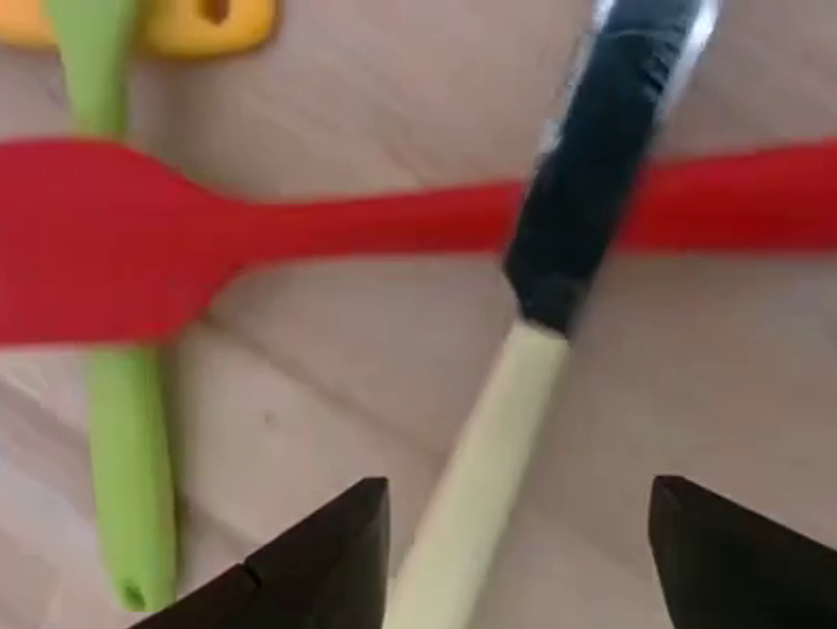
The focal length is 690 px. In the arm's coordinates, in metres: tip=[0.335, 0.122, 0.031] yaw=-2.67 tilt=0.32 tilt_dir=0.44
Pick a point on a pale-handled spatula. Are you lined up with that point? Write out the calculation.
Pale-handled spatula: pixel (481, 455)
Going straight down, the gripper lands at: (556, 421)
Gap right in the image: about -0.012 m
Gap up in the image: about -0.004 m
Image right, in the arm's axes = (cos(yaw), sin(yaw)) = (cos(-2.67), sin(-2.67)) = (-0.891, -0.454)
Image up, in the arm's axes = (-sin(yaw), cos(yaw)) = (0.454, -0.891)
Move = gap right * image right + gap up * image up = -0.012 * (-0.891, -0.454) + (-0.004) * (0.454, -0.891) = (0.009, 0.009) m
New position = tip + move = (0.335, 0.122) + (0.009, 0.009) = (0.344, 0.131) m
Distance to move = sqrt(0.009^2 + 0.009^2) = 0.013 m
Lined up (within 0.02 m)? 0.013 < 0.02, so yes
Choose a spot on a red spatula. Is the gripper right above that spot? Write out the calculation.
Red spatula: pixel (302, 222)
Going straight down, the gripper lands at: (556, 421)
Gap right in the image: about -0.046 m
Gap up in the image: about 0.039 m
Image right, in the arm's axes = (cos(yaw), sin(yaw)) = (cos(-2.67), sin(-2.67)) = (-0.891, -0.454)
Image up, in the arm's axes = (-sin(yaw), cos(yaw)) = (0.454, -0.891)
Move = gap right * image right + gap up * image up = -0.046 * (-0.891, -0.454) + 0.039 * (0.454, -0.891) = (0.059, -0.014) m
New position = tip + move = (0.335, 0.122) + (0.059, -0.014) = (0.394, 0.108) m
Distance to move = sqrt(0.059^2 + (-0.014)^2) = 0.061 m
Lined up (within 0.02 m)? 0.061 >= 0.02, so no
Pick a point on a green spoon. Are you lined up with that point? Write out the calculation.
Green spoon: pixel (120, 383)
Going straight down, the gripper lands at: (556, 421)
Gap right in the image: about -0.094 m
Gap up in the image: about 0.003 m
Image right, in the arm's axes = (cos(yaw), sin(yaw)) = (cos(-2.67), sin(-2.67)) = (-0.891, -0.454)
Image up, in the arm's axes = (-sin(yaw), cos(yaw)) = (0.454, -0.891)
Move = gap right * image right + gap up * image up = -0.094 * (-0.891, -0.454) + 0.003 * (0.454, -0.891) = (0.085, 0.040) m
New position = tip + move = (0.335, 0.122) + (0.085, 0.040) = (0.420, 0.162) m
Distance to move = sqrt(0.085^2 + 0.040^2) = 0.094 m
Lined up (within 0.02 m)? 0.094 >= 0.02, so no
